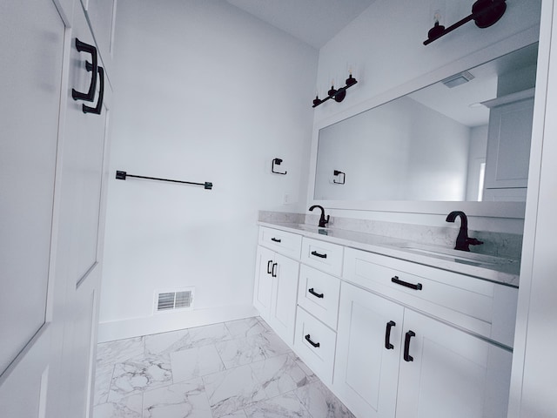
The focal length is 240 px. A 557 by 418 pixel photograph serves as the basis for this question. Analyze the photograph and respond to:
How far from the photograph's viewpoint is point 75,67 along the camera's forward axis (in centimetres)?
49

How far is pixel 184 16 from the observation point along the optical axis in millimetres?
1861

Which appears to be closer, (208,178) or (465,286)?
(465,286)

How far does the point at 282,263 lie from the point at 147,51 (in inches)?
73.4

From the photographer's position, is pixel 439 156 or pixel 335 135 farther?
pixel 335 135

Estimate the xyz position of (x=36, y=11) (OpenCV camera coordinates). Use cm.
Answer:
(-33, -27, 32)

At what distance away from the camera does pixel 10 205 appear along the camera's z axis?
28cm

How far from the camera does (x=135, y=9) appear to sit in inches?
66.7

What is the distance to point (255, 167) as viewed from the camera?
218 cm

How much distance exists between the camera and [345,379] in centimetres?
114

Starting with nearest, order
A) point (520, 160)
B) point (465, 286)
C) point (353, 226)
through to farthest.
point (465, 286) < point (520, 160) < point (353, 226)

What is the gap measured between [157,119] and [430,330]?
2066mm

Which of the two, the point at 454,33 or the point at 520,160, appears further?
the point at 454,33

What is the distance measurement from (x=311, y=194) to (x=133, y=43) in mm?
1875

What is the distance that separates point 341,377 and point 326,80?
242 centimetres

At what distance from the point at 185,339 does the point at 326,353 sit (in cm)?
109

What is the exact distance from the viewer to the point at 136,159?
1732mm

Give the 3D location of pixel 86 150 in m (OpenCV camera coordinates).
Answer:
(-0.50, -0.15, 0.61)

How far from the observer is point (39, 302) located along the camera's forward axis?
1.23 ft

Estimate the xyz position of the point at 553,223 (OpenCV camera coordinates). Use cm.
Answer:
(57, 3, 49)

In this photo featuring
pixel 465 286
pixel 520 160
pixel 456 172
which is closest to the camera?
pixel 465 286

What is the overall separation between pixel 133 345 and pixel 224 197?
1.26m

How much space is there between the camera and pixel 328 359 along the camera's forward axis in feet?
4.10
